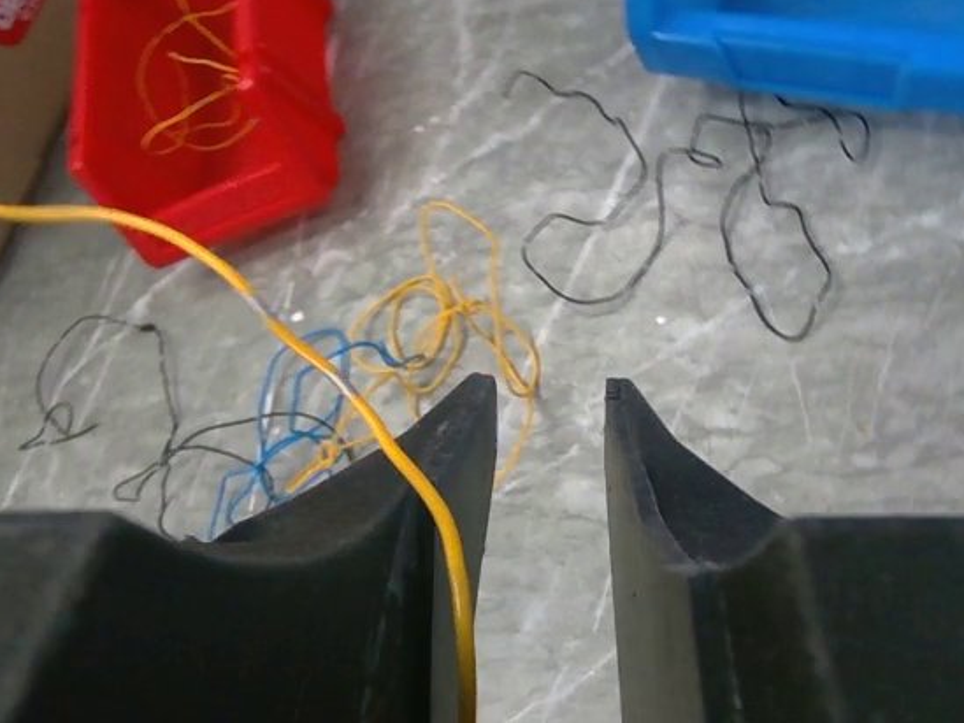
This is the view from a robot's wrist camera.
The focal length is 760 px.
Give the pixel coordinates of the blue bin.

[871, 57]

